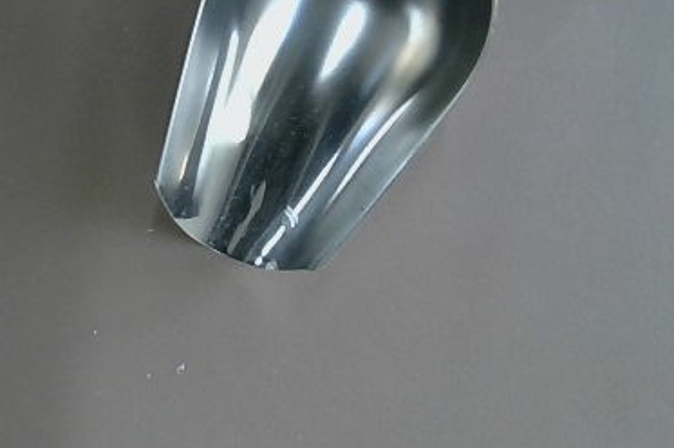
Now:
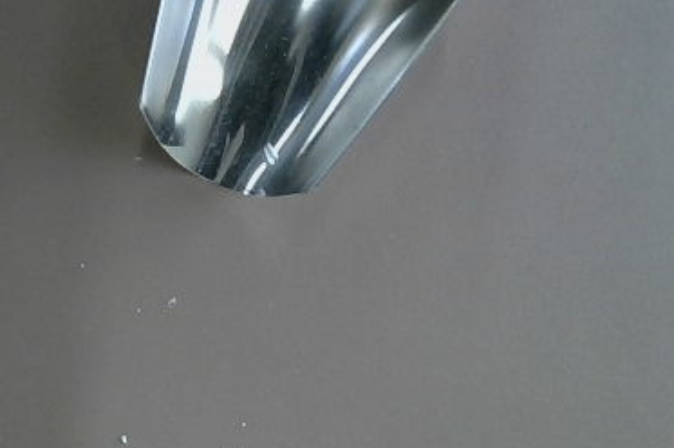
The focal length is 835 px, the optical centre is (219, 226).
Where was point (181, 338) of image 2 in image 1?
[189, 403]
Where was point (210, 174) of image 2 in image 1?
[221, 246]
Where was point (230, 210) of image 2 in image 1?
[239, 282]
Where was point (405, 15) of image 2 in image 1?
[410, 102]
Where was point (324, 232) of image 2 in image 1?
[328, 302]
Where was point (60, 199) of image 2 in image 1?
[75, 267]
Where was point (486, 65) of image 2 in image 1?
[485, 145]
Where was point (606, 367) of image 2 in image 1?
[596, 435]
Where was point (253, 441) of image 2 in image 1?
out of view
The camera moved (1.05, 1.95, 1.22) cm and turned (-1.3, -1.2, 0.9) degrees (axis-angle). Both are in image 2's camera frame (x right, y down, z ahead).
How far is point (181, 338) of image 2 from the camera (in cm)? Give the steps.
Match in image 1: (189, 403)
Lens distortion: small
Corrected for the turn = (189, 403) rotated by (1.3, 1.2, -0.9) degrees = (209, 384)
Disparity in y = 384 - 338 = 46 px
Pixels from centre = 384 - 226 = 158 px
Depth = (focal length · move down - pixels from centre · move ahead) / disparity = (835 · 1.95 - 158 · 1.22) / 46 = (1628.25 - 192.76) / 46 = 1435.49 / 46 = 31.2 cm
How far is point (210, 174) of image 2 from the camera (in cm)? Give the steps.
Match in image 1: (221, 246)
Lens distortion: small
Corrected for the turn = (221, 246) rotated by (1.3, 1.2, -0.9) degrees = (239, 227)
Disparity in y = 227 - 174 = 53 px
Pixels from centre = 227 - 226 = 1 px
Depth = (focal length · move down - pixels from centre · move ahead) / disparity = (835 · 1.95 - 1 · 1.22) / 53 = (1628.25 - 1.22) / 53 = 1627.03 / 53 = 30.7 cm
